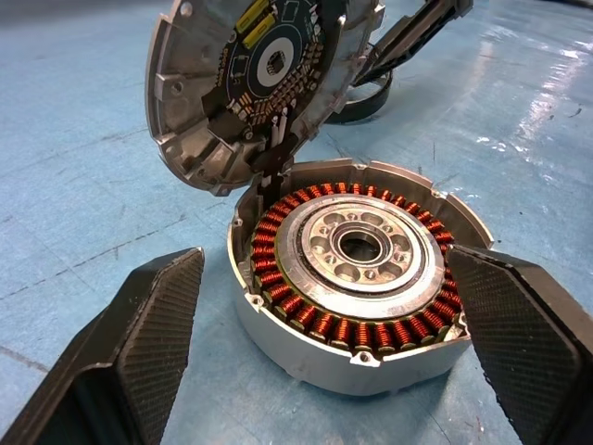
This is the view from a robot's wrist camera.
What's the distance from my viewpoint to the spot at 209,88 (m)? 0.092
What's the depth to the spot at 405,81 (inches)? 12.3
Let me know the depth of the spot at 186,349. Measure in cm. 9.2
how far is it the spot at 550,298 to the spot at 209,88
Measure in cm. 8.8
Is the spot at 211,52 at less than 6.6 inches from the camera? Yes
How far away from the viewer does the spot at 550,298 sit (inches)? 2.7
